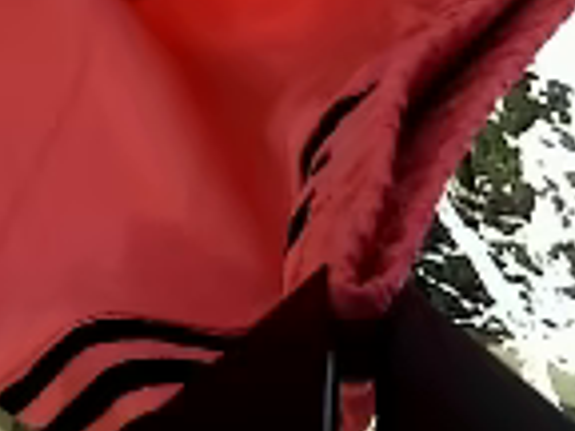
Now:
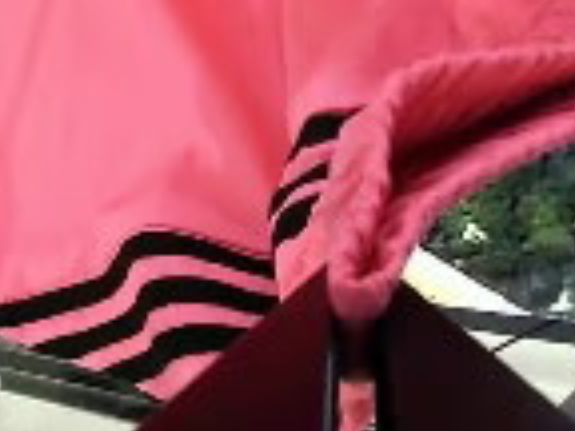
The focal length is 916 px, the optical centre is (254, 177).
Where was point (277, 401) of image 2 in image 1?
on the gripper
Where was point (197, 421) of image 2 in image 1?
on the gripper
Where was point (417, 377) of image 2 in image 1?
on the gripper
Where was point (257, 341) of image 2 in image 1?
on the gripper
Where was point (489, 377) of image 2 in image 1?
on the gripper
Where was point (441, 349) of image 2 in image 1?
on the gripper
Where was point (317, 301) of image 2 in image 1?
on the gripper
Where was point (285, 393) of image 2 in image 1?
on the gripper
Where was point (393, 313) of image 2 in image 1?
on the gripper
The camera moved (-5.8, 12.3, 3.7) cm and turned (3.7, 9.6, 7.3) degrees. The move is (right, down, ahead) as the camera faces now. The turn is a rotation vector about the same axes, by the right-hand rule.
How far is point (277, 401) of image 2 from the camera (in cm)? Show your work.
Match in image 1: it moves with the camera, so can't triangulate
Depth by eye ≈ 11.2 cm
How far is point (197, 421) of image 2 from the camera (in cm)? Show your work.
Match in image 1: it moves with the camera, so can't triangulate
Depth by eye ≈ 10.7 cm
